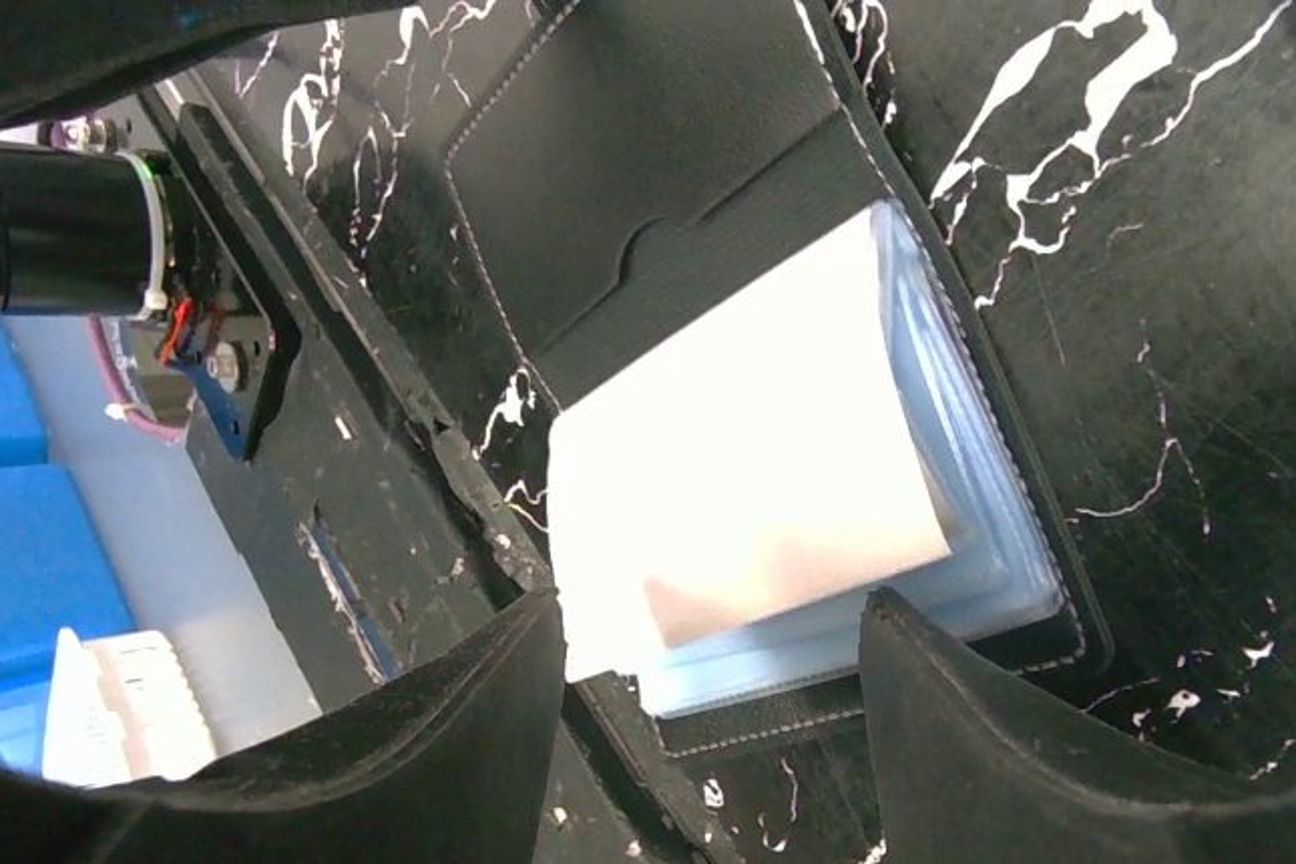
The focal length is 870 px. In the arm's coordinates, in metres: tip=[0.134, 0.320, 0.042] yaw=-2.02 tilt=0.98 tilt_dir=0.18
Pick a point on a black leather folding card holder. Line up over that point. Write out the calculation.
Black leather folding card holder: pixel (652, 181)
Spot straight below the gripper: (764, 585)
Offset right in the image ~ -0.040 m
Offset up in the image ~ 0.079 m
Image right, in the arm's axes = (cos(yaw), sin(yaw)) = (cos(-2.02), sin(-2.02)) = (-0.434, -0.901)
Image up, in the arm's axes = (-sin(yaw), cos(yaw)) = (0.901, -0.434)
Move = offset right * image right + offset up * image up = -0.040 * (-0.434, -0.901) + 0.079 * (0.901, -0.434) = (0.089, 0.002) m
New position = tip + move = (0.134, 0.320) + (0.089, 0.002) = (0.223, 0.322) m
Distance to move = sqrt(0.089**2 + 0.002**2) = 0.089 m
Lined up already (within 0.02 m)? 0.089 >= 0.02, so no
